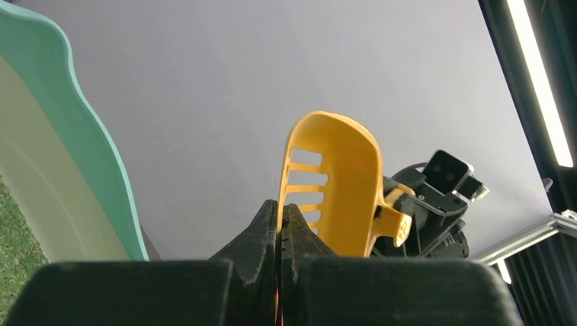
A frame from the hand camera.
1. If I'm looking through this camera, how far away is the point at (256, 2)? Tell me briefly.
That's 704 millimeters.
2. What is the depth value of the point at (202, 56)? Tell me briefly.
It's about 709 millimeters away.
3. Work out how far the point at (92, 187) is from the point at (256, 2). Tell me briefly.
Around 503 millimeters.
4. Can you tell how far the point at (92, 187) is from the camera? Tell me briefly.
Its depth is about 429 millimeters.
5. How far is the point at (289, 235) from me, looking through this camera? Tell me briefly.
Somewhere near 101 millimeters.
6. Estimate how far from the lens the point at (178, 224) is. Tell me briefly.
That's 757 millimeters.
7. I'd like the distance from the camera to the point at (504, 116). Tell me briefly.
794 millimeters.
